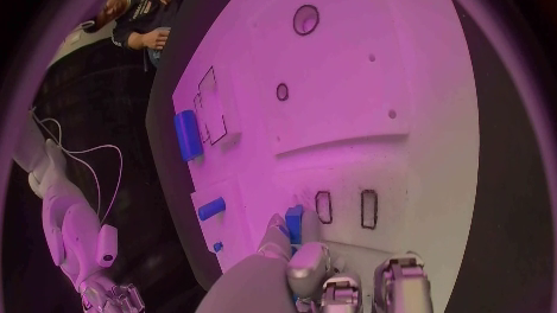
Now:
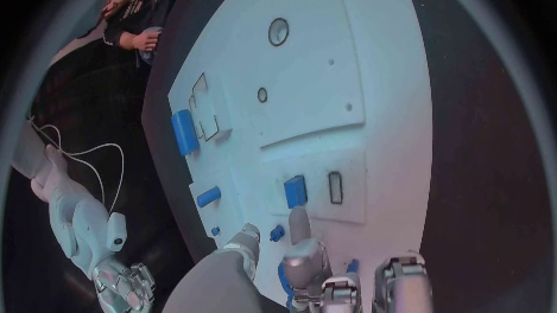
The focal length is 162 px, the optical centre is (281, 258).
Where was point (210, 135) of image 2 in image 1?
[217, 139]
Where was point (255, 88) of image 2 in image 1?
[274, 84]
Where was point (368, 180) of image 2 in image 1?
[407, 203]
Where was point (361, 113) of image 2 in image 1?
[406, 122]
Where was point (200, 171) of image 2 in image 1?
[203, 179]
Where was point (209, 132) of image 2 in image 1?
[215, 135]
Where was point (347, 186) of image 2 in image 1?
[383, 209]
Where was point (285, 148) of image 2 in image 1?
[307, 158]
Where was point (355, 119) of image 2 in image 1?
[399, 128]
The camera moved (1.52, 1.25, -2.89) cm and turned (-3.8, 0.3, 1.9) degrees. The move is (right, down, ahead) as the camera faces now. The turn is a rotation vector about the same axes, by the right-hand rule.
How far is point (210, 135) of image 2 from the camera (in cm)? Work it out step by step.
Match in image 1: (217, 139)
Lens distortion: too large to triangulate
Estimated depth: about 17.9 cm
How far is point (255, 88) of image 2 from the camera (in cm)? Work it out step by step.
Match in image 1: (274, 84)
Lens distortion: too large to triangulate
Estimated depth: about 12.7 cm
